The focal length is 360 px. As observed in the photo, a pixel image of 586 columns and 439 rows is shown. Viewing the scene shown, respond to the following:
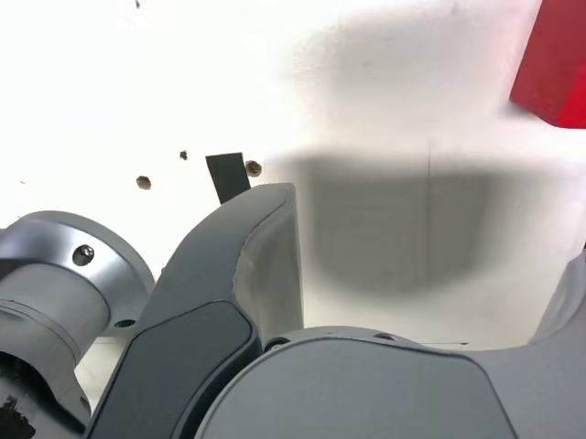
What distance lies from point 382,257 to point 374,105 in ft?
0.28

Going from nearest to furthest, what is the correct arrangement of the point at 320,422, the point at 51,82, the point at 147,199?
the point at 320,422
the point at 51,82
the point at 147,199

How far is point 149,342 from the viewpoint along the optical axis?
0.07 meters

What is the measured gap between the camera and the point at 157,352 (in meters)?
0.07

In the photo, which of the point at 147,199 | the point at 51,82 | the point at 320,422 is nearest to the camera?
the point at 320,422

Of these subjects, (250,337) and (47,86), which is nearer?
(250,337)

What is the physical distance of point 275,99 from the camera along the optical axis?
16.3 centimetres

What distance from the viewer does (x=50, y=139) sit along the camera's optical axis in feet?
0.62

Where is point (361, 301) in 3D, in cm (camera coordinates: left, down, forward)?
(-4.5, 5.1, 22.5)

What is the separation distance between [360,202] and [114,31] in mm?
139

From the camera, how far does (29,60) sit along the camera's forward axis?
0.17 m

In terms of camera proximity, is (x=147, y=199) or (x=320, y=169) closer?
(x=320, y=169)

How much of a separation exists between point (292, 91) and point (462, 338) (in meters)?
0.19

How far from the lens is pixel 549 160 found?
162 mm

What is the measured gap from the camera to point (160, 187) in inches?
7.77

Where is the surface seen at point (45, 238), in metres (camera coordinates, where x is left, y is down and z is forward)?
(0.142, 0.011, 0.205)

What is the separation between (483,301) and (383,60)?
15.3 cm

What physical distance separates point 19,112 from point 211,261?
0.17 metres

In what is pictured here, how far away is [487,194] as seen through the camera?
175 millimetres

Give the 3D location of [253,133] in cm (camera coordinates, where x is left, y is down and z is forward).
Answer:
(1.8, -4.2, 17.4)

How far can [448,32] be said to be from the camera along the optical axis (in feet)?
0.46

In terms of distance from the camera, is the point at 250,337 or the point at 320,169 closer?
the point at 250,337

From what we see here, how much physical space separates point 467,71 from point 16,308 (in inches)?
9.39
